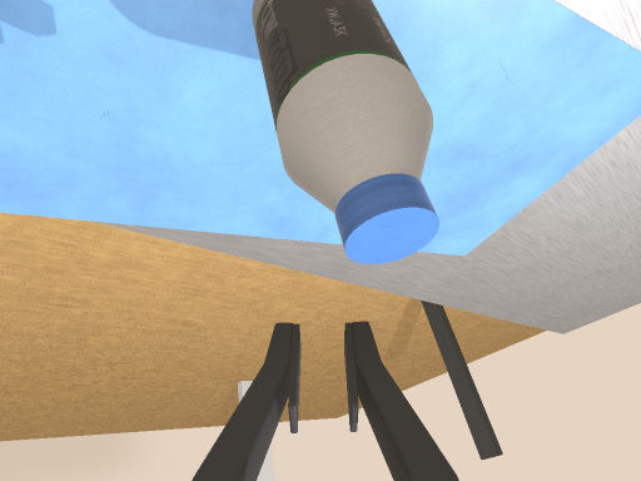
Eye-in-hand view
If the end effector travels 0.04 meters straight along where it's pointed, does it stop short of the bottle at pixel column 349, row 122?
=> No
How far does point column 604, row 100 sit to either side of the jaws? (Unit: m) No need to be exact.
=> right: 0.21
Must the end effector translate rightward to align with point column 274, row 219?
=> No
How far left or right of the fingertips is point column 591, row 103? (Unit: m) No need to be exact.
=> right: 0.20
